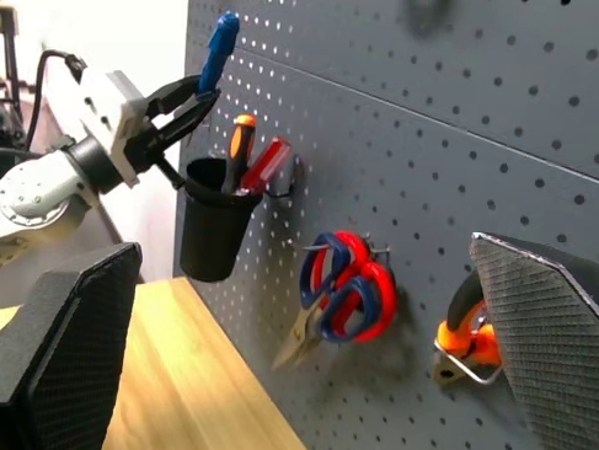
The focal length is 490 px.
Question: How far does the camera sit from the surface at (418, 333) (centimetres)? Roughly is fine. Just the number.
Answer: 39

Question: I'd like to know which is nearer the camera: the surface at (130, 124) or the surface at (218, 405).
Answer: surface at (130, 124)

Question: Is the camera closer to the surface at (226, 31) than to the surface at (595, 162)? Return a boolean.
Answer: False

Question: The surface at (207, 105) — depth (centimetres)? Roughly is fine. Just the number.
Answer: 40

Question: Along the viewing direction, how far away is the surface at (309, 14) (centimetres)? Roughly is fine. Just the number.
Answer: 45

